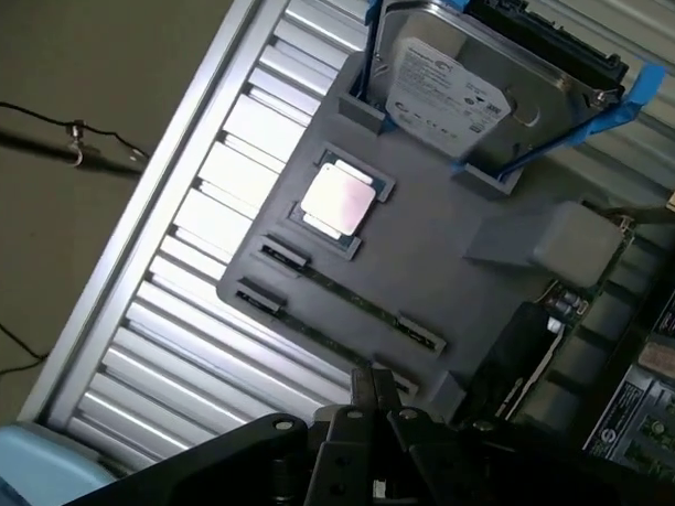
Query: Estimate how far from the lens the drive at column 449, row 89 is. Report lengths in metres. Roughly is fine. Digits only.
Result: 0.22
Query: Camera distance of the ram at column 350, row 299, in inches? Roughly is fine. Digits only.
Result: 12
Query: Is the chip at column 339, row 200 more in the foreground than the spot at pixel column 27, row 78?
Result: Yes
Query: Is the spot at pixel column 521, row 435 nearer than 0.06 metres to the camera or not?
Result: No
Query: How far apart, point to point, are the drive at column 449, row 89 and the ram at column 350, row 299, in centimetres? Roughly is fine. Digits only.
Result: 16
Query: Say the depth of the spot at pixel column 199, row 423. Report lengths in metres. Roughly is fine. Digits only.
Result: 0.33
